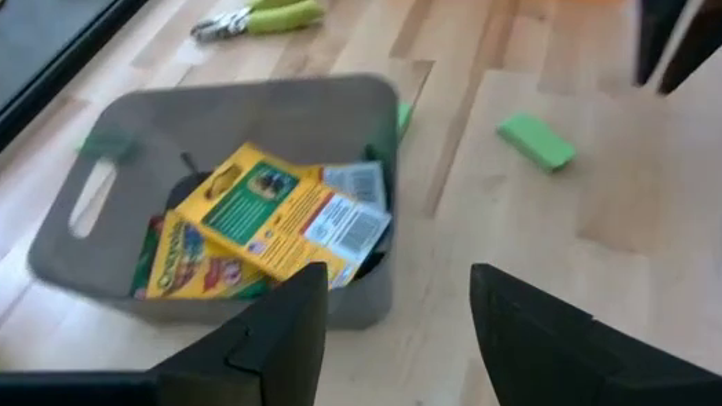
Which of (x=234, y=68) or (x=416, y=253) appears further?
(x=234, y=68)

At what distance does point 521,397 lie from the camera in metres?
0.08

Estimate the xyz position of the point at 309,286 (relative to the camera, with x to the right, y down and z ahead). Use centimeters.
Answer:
(-1.1, 1.7, 9.1)

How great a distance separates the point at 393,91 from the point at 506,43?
18.2 cm

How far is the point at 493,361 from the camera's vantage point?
9.1cm

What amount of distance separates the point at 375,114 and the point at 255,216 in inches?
3.94

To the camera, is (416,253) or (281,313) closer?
(281,313)

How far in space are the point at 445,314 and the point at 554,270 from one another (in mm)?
72

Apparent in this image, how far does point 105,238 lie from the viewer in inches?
11.11

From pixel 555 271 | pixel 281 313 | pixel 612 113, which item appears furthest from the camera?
pixel 612 113

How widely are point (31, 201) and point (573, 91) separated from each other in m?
0.45

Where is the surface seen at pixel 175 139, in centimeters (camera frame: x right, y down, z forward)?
(-13.6, -4.6, 32.4)

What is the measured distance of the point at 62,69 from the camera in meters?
0.45

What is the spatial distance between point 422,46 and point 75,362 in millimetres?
361

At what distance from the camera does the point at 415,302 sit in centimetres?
27.3

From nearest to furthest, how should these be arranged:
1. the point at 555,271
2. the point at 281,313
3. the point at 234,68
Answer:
the point at 281,313
the point at 555,271
the point at 234,68

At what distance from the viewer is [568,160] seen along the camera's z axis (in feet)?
0.98

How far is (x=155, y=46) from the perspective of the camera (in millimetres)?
465

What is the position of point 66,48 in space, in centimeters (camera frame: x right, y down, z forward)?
(-30.7, -16.1, 45.9)

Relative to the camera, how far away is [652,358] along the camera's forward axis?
0.06 metres

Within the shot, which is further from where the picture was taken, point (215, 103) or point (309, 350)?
point (215, 103)

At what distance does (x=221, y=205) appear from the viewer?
0.908 feet

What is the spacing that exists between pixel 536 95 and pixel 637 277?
0.16 meters
